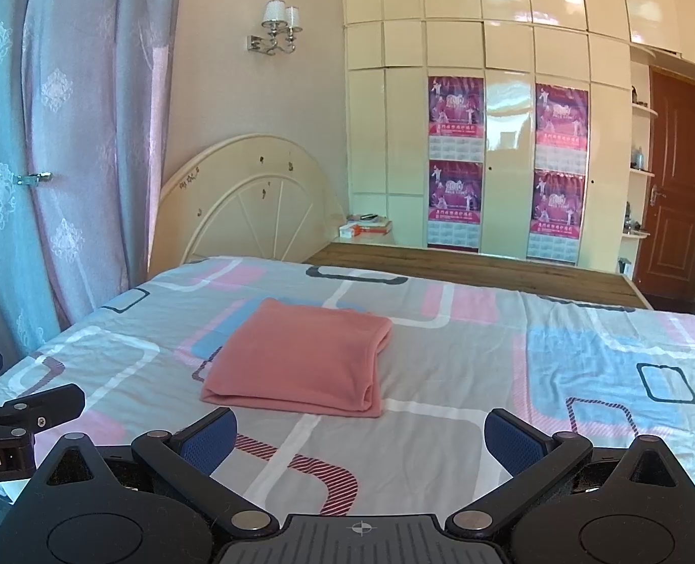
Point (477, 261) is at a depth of 2.2 metres.
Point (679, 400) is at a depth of 0.4 metres.
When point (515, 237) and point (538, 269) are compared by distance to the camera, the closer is point (538, 269).
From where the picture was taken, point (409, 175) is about 2.6 metres away.
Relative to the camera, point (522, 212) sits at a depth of 2.4 metres.
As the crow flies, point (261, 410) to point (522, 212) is 2.5 metres.
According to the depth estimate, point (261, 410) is 0.5 metres from the camera.
